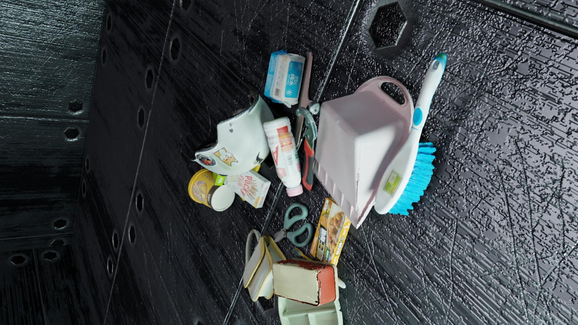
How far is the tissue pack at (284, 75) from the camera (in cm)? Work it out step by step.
Opposite edges: (283, 49), (273, 102)
True size across the line of sight ≈ 13.9 cm
Apparent size = √((283 - 273)² + (102 - 49)²) = 54 px
Focal length ≈ 410 px
Depth = focal length × true size / apparent size = 410 × 13.9 / 54 = 105.5 cm
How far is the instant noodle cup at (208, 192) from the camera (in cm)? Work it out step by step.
Opposite edges: (192, 176), (228, 207)
True size across the line of sight ≈ 15.5 cm
Apparent size = √((228 - 192)² + (207 - 176)²) = 48 px
Depth = focal length × true size / apparent size = 410 × 15.5 / 48 = 132.4 cm
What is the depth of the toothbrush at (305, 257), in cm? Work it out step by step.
Opposite edges: (293, 249), (346, 287)
True size across the line of sight ≈ 15.9 cm
Apparent size = √((346 - 293)² + (287 - 249)²) = 65 px
Depth = focal length × true size / apparent size = 410 × 15.9 / 65 = 100.3 cm
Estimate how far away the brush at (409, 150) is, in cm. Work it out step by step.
Opposite edges: (446, 55), (379, 214)
True size across the line of sight ≈ 30.7 cm
Apparent size = √((446 - 379)² + (214 - 55)²) = 173 px
Depth = focal length × true size / apparent size = 410 × 30.7 / 173 = 72.8 cm
